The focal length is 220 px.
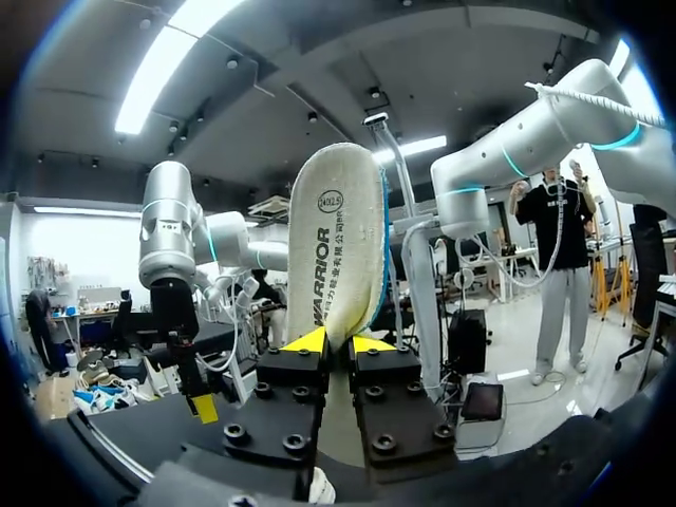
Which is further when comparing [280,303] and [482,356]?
[280,303]

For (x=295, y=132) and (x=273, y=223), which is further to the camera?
(x=273, y=223)

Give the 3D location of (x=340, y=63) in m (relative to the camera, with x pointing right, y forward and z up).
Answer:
(0.005, 2.004, 2.217)

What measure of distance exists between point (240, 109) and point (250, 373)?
2.992 metres

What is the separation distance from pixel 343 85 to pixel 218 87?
1.648 m

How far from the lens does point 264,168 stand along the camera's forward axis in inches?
170.91

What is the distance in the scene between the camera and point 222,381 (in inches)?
59.07

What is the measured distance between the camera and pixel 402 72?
216.6 centimetres

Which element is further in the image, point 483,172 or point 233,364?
point 233,364

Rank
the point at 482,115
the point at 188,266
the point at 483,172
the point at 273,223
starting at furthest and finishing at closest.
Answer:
the point at 273,223 → the point at 482,115 → the point at 483,172 → the point at 188,266

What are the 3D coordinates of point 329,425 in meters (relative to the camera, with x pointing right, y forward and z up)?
(-0.006, 0.096, -0.098)

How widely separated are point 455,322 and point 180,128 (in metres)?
4.152

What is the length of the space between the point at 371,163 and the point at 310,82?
9.899 feet

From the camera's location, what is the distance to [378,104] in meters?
2.831

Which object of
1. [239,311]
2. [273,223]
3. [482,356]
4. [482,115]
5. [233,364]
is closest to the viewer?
[482,356]

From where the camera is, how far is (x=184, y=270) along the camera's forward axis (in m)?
0.272

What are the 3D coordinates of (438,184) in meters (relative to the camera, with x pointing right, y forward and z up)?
(0.219, 0.448, 0.143)

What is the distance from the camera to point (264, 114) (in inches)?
107.25

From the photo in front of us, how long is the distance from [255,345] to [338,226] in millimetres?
2188

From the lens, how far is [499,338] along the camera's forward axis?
6.209ft

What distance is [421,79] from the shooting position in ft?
7.474

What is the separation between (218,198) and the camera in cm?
479.1

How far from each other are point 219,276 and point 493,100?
4.476m
